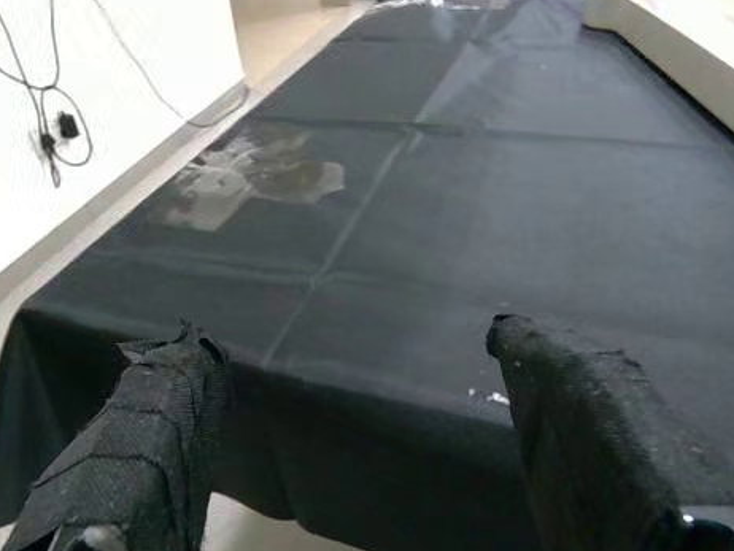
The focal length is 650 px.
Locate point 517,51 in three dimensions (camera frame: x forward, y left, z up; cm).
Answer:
(55.5, -12.5, 18.8)

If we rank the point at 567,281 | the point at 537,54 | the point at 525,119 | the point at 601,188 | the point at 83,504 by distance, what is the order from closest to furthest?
the point at 83,504 → the point at 567,281 → the point at 601,188 → the point at 525,119 → the point at 537,54

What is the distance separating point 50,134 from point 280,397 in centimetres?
149.4

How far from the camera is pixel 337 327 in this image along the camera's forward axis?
0.27 m

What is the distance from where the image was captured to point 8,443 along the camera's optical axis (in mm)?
286

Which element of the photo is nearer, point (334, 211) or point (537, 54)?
point (334, 211)

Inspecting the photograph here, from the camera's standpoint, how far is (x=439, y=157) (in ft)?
1.31

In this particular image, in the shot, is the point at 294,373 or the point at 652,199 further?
the point at 652,199

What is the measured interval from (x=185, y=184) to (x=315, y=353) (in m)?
0.18

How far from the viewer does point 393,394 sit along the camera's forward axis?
0.788ft

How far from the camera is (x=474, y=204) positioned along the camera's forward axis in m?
0.35

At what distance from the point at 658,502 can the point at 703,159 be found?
0.37 m

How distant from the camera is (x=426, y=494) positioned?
22.8cm

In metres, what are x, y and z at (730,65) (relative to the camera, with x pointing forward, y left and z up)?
(0.399, -0.214, 0.124)

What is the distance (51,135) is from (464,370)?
1529 millimetres

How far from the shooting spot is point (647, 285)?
0.945 ft

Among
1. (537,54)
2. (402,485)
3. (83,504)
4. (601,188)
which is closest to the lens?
(83,504)

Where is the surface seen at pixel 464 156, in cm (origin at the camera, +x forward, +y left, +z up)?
(40.1, -5.9, 7.3)

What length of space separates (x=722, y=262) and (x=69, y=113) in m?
1.58

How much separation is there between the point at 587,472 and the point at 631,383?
0.039ft

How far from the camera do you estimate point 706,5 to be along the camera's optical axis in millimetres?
502

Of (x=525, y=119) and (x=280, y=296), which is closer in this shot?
(x=280, y=296)

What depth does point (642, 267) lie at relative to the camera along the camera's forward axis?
0.978 feet
